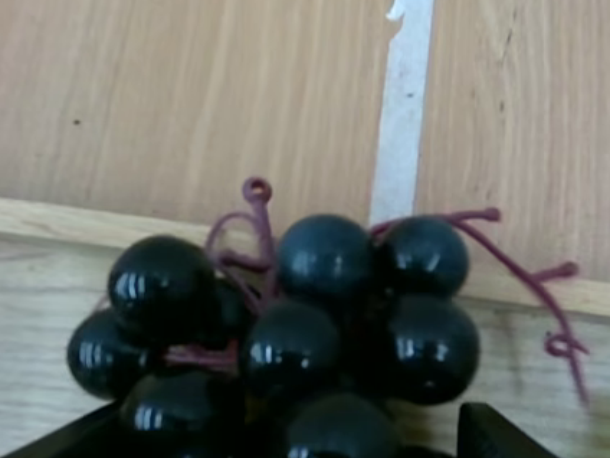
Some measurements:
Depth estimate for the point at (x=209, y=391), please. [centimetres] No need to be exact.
Estimated at 10 centimetres.
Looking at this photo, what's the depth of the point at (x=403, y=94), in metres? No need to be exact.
About 0.17 metres from the camera.
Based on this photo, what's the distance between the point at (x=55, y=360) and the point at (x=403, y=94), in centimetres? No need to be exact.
approx 12 centimetres
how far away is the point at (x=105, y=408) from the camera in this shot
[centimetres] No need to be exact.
Close to 11 centimetres.
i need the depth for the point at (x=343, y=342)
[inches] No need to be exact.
Its depth is about 4 inches.
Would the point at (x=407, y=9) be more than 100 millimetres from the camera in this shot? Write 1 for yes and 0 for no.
1
